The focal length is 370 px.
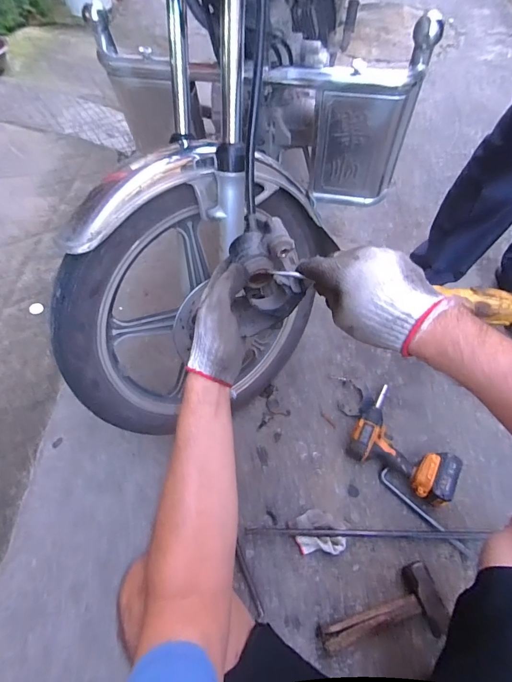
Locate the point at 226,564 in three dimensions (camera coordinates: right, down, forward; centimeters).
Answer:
(-2.9, 22.8, 37.6)

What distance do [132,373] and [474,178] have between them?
3.268 feet

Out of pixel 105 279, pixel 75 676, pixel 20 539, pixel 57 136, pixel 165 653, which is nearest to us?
pixel 165 653

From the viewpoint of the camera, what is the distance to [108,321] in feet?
2.139

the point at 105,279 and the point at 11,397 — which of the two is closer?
the point at 105,279

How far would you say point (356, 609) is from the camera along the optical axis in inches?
30.59

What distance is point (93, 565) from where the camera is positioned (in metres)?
0.839

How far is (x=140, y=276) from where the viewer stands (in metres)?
1.204

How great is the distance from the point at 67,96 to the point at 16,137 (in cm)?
43.0

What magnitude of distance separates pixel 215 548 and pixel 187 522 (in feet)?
0.126

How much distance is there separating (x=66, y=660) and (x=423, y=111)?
2.371 metres

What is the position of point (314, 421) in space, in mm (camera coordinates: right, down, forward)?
(155, 213, 978)

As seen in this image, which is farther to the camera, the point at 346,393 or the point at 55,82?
the point at 55,82

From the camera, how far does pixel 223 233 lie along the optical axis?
0.617 metres

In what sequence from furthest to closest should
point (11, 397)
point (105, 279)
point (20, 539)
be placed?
point (11, 397) → point (20, 539) → point (105, 279)

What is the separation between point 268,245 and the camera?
0.387m

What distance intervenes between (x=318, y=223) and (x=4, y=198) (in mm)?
1231

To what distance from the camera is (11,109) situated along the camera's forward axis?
1.624 m

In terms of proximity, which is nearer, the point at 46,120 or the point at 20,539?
the point at 20,539

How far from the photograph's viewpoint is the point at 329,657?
0.737 m

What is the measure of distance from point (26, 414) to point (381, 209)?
4.470 ft

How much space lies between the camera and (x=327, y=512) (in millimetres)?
855

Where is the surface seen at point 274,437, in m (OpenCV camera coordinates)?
(0.048, 0.251, 0.963)
